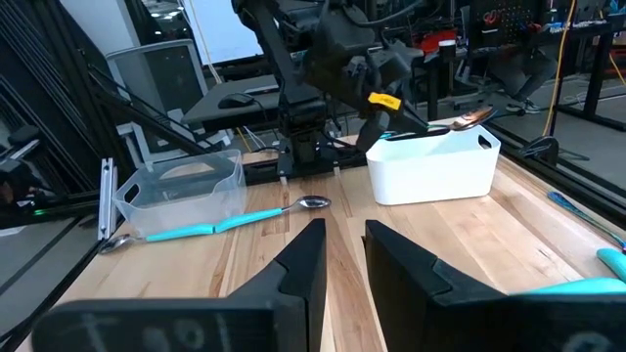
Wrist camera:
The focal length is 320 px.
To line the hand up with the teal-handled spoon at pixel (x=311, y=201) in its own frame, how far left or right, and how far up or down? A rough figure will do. left by 2cm, then down by 18cm
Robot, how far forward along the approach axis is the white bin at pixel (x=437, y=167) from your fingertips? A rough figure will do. 34cm
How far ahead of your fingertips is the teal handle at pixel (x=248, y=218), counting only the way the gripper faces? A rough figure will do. 36cm
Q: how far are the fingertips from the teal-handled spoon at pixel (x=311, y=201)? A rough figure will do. 43cm
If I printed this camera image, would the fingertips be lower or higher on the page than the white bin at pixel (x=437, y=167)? lower
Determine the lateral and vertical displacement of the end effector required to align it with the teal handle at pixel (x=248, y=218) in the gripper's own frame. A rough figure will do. left by 12cm, then down by 19cm
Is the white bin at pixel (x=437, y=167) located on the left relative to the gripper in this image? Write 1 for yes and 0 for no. 0
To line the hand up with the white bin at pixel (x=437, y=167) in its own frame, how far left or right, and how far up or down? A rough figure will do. right by 16cm, then down by 10cm
